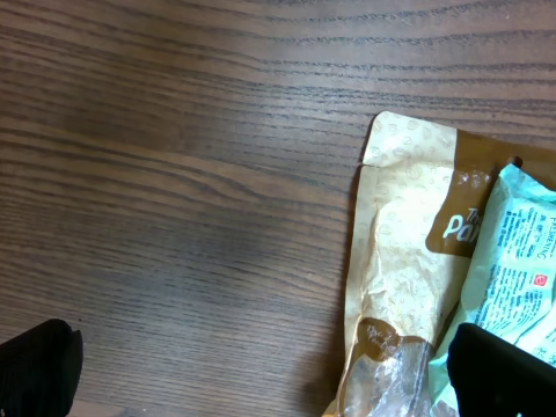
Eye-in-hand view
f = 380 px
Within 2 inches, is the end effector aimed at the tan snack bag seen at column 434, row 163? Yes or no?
No
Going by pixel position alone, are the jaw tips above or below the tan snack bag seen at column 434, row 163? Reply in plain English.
The jaw tips appear below the tan snack bag seen at column 434, row 163 in the image.
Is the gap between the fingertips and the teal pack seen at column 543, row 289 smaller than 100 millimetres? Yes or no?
No
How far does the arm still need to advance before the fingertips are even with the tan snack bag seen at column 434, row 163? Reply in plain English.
The axial distance from the jaws to the tan snack bag seen at column 434, row 163 is 11 centimetres.
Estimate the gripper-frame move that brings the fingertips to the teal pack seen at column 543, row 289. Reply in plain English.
The TCP reaches the teal pack seen at column 543, row 289 after a tool-frame translation of 14 centimetres to the right, 4 centimetres down and 7 centimetres forward.
